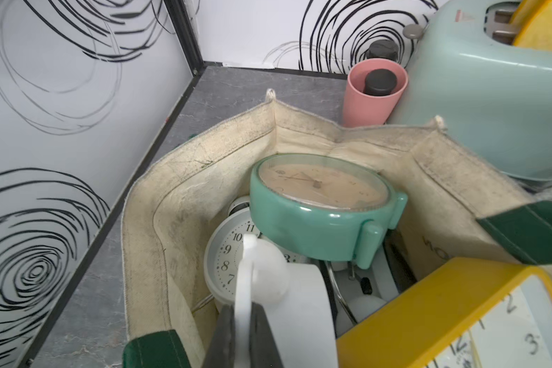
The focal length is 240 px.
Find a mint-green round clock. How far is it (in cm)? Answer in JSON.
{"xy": [325, 207], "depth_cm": 17.0}
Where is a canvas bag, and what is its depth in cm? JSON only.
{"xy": [463, 199], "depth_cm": 16.3}
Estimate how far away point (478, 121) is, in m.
0.294
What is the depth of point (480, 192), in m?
0.155
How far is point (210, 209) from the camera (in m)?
0.247
